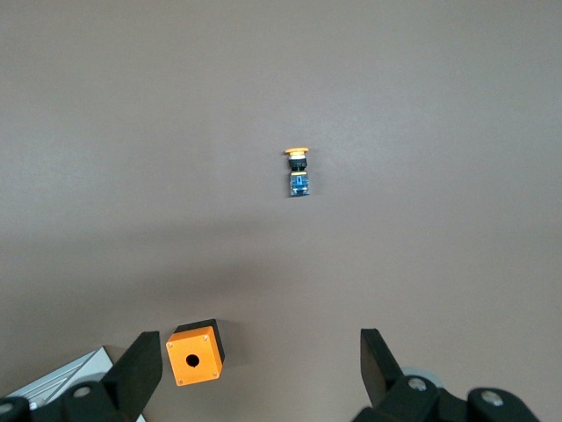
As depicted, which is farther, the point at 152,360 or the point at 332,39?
the point at 332,39

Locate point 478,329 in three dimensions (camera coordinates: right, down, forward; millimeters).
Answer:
(353, 211, 609)

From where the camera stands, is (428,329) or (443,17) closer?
(443,17)

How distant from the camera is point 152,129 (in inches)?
22.50

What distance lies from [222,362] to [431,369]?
0.380 m

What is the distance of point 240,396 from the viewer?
62.2 cm

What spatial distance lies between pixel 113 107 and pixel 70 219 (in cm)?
20.7

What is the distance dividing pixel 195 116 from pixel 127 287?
0.323m

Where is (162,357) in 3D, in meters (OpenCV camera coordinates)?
(-0.218, 0.263, 0.614)

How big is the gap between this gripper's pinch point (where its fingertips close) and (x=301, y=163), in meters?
0.412

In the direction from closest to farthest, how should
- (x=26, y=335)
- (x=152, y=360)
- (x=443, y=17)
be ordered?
(x=152, y=360), (x=443, y=17), (x=26, y=335)

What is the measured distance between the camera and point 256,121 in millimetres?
570

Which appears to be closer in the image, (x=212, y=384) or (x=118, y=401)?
(x=118, y=401)

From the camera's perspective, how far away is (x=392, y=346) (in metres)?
0.613

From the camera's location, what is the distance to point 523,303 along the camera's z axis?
60.4cm

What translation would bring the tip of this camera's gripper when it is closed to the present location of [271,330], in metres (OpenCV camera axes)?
(-0.010, 0.151, 0.445)

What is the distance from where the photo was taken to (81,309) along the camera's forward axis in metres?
0.604

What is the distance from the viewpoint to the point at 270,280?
1.966 ft

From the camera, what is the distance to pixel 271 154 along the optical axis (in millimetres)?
576

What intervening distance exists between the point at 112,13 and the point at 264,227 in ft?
1.411

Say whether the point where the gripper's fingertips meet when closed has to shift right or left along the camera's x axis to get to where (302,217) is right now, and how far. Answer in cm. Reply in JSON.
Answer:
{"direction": "right", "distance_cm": 4.4}

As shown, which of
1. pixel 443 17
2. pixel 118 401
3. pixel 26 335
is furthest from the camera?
pixel 26 335

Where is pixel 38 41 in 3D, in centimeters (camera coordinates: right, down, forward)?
(-40.3, -28.1, 55.4)

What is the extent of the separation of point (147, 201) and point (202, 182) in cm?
10.2

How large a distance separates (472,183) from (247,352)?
1.627 feet

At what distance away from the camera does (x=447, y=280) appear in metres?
0.600

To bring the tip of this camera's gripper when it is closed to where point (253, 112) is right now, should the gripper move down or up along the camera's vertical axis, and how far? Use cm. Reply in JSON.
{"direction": "up", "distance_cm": 22.7}
